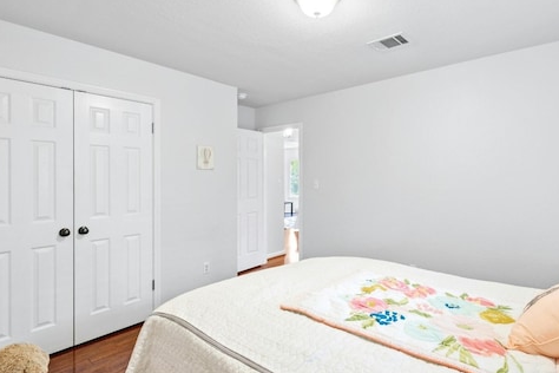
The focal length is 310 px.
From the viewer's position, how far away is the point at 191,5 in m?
2.00

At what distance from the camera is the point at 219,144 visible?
3658 millimetres

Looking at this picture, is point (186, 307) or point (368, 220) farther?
point (368, 220)

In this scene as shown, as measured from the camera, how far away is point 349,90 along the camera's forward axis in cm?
368

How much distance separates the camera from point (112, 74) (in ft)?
9.29

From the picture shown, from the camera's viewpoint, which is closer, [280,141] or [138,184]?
[138,184]

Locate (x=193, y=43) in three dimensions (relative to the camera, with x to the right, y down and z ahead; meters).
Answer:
(-0.68, -1.16, 2.57)

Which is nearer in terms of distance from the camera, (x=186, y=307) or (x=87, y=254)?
(x=186, y=307)

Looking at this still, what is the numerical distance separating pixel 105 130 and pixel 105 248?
1.01 metres

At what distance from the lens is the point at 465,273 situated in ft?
9.25

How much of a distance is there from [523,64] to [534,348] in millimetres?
2462

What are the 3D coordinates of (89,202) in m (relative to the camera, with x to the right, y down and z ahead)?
(-1.55, 0.13, 2.72)

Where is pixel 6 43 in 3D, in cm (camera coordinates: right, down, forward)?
(-188, -100, 233)

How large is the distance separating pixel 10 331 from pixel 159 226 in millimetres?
1230

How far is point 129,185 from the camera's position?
295 centimetres

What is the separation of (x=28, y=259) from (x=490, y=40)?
3.88 metres

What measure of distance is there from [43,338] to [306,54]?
120 inches

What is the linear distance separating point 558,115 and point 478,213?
101 centimetres

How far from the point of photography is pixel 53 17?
224 centimetres

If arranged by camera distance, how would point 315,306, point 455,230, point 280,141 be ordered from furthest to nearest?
point 280,141 > point 455,230 > point 315,306

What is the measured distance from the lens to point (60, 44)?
2.56 meters

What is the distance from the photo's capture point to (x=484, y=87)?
2688 mm

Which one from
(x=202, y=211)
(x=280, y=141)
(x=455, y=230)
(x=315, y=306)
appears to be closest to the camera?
(x=315, y=306)
